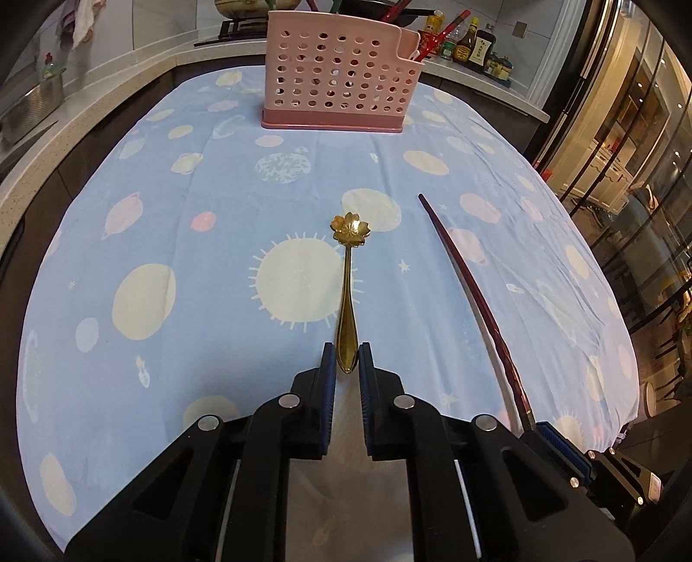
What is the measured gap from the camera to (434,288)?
177 millimetres

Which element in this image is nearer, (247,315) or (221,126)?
(247,315)

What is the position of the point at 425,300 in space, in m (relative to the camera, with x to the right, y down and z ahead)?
(0.052, 0.013, 0.171)

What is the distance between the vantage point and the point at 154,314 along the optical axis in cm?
13.1

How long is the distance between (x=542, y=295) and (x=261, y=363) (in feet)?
0.776

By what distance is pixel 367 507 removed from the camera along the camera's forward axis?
97 millimetres

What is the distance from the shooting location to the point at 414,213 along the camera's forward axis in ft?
0.711

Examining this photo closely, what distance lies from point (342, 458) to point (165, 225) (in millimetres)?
196

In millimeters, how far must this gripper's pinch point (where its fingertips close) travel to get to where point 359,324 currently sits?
26

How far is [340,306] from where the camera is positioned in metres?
0.158

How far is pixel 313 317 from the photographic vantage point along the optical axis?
15.1 cm

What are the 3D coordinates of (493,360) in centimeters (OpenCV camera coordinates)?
(9.9, 5.4, 15.4)

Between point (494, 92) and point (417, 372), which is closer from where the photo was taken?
point (417, 372)

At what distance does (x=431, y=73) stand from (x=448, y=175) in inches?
24.18

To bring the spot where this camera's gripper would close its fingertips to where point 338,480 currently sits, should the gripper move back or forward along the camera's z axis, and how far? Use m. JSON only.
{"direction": "back", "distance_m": 0.027}

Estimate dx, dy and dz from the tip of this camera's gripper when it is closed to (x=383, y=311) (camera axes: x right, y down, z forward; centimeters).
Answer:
(2.3, -1.6, 3.1)

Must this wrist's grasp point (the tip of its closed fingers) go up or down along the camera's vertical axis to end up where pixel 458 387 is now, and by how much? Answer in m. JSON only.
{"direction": "down", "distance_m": 0.029}

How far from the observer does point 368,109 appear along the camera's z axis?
272 mm

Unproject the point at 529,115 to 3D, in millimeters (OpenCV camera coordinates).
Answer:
(713, -645, 701)

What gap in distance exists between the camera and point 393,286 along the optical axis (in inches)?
6.78

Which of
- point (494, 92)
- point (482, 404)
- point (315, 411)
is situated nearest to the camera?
point (315, 411)

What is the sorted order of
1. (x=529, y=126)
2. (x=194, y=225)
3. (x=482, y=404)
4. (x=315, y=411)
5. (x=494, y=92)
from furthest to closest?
(x=529, y=126)
(x=494, y=92)
(x=194, y=225)
(x=482, y=404)
(x=315, y=411)

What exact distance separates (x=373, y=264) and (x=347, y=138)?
0.587 feet

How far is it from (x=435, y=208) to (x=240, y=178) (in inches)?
6.89

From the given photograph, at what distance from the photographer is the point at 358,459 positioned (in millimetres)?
111

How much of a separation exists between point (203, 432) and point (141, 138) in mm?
359

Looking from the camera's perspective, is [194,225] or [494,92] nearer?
[194,225]
